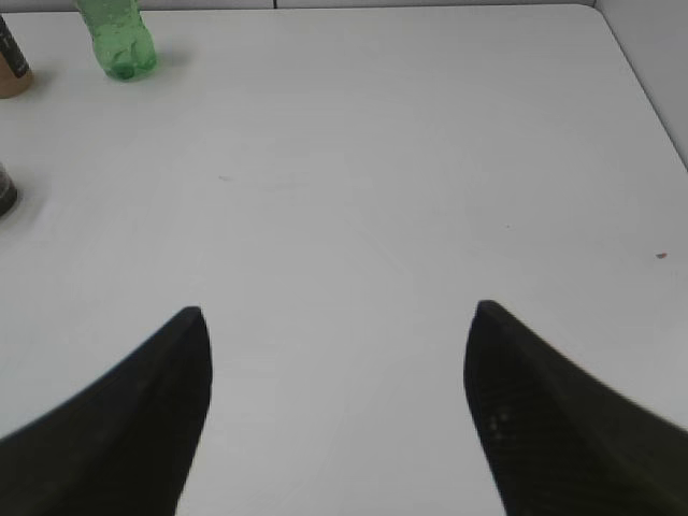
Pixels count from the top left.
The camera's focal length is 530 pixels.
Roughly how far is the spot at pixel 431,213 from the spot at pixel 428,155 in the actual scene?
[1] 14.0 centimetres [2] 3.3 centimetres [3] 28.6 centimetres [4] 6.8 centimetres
[4]
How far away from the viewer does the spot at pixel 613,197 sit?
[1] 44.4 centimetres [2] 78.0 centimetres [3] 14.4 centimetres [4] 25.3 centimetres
[1]
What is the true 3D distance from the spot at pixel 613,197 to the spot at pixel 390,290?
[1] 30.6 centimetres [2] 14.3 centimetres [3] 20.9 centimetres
[3]
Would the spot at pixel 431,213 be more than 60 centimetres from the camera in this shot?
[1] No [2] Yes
[1]
